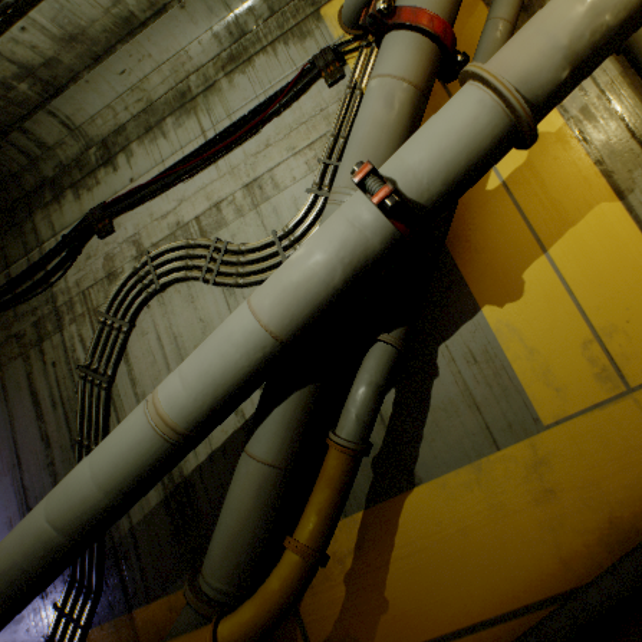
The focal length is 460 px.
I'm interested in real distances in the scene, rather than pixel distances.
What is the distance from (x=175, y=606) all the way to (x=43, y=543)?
152 centimetres

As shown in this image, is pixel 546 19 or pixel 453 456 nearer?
pixel 546 19

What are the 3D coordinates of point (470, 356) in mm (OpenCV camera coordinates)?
(1212, 283, 3606)

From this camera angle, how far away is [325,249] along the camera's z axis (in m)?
2.86

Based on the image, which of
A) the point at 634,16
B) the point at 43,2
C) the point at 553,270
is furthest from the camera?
the point at 43,2

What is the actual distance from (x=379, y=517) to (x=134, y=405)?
2.72 m

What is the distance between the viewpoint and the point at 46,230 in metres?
5.76

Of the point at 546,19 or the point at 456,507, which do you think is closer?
the point at 546,19

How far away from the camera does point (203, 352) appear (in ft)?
10.4

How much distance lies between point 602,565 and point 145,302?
4590mm

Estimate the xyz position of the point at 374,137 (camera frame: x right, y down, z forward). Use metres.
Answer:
(0.41, -1.38, 3.34)

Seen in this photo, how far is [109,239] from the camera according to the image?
5.33 meters

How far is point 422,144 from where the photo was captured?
268 centimetres

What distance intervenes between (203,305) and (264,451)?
1853mm

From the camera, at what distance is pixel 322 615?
3.91 m

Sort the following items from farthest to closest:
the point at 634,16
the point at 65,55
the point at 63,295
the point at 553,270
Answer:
the point at 63,295
the point at 65,55
the point at 553,270
the point at 634,16

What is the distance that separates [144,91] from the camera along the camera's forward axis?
5.31 meters

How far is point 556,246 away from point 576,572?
7.78 ft

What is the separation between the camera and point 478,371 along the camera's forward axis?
3567mm

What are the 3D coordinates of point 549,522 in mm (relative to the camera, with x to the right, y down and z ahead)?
(1671, 1458, 3271)

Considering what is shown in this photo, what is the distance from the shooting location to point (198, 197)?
4.89 metres

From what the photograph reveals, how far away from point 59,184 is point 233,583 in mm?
4857

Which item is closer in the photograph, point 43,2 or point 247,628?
point 247,628
